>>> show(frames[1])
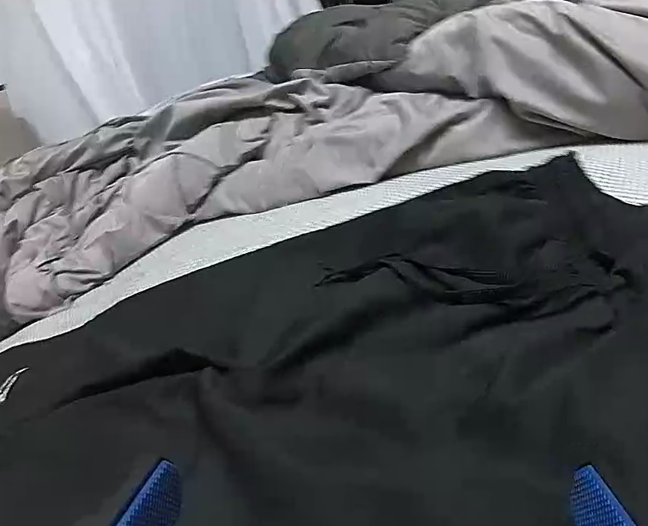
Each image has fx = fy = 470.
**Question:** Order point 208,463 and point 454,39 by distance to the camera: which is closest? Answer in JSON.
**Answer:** {"value": "point 208,463"}

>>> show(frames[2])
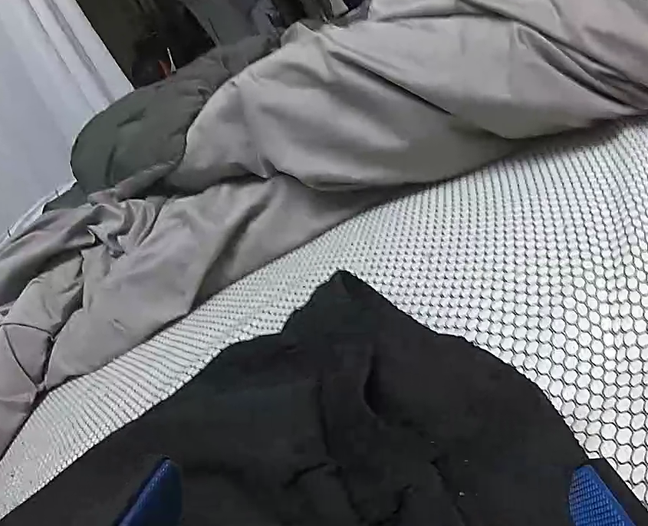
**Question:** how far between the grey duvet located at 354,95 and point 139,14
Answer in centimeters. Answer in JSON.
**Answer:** {"value_cm": 386.3}

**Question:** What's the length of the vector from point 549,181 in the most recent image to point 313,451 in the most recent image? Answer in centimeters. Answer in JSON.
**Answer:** {"value_cm": 29.5}

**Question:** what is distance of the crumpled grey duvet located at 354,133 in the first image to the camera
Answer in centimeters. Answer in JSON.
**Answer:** {"value_cm": 67.8}

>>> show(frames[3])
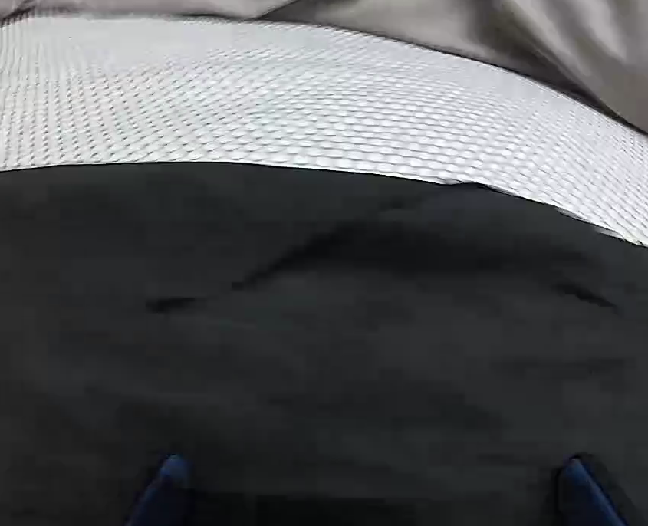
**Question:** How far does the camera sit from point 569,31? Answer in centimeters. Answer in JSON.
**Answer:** {"value_cm": 31.8}

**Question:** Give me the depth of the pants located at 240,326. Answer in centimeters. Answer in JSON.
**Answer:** {"value_cm": 15.5}

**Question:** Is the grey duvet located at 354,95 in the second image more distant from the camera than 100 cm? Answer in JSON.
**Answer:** {"value": false}

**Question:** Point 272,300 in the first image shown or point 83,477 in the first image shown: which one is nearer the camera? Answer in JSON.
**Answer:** {"value": "point 83,477 in the first image shown"}

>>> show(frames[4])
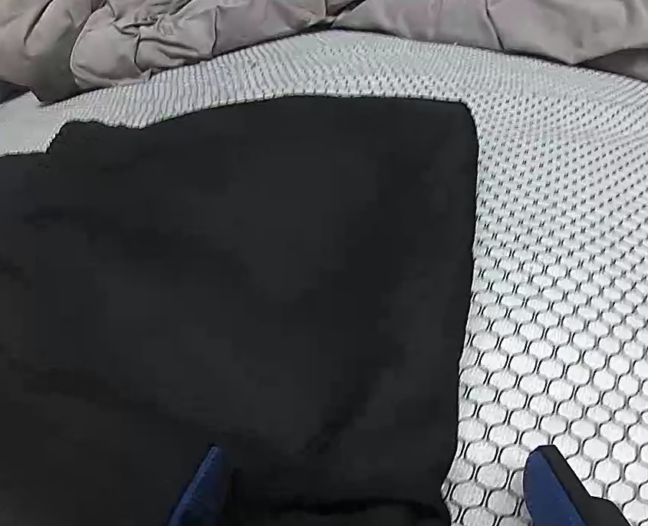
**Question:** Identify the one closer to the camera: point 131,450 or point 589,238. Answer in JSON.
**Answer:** {"value": "point 131,450"}

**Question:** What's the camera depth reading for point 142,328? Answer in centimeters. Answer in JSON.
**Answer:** {"value_cm": 17.3}

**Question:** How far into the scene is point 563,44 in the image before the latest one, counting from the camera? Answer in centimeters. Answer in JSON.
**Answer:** {"value_cm": 32.7}

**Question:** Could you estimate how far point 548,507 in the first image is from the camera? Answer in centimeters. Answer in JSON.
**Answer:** {"value_cm": 13.0}

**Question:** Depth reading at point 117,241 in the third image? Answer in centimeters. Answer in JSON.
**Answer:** {"value_cm": 17.2}

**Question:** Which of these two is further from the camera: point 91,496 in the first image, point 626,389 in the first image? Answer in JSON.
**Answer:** {"value": "point 91,496 in the first image"}

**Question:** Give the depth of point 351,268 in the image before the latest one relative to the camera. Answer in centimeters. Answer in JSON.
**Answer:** {"value_cm": 17.0}

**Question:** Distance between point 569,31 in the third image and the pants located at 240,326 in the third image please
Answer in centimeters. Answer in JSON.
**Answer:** {"value_cm": 34.8}

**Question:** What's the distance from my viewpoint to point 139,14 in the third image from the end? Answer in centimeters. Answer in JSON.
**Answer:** {"value_cm": 338.6}

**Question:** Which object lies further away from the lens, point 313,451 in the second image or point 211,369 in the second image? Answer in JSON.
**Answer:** {"value": "point 211,369 in the second image"}

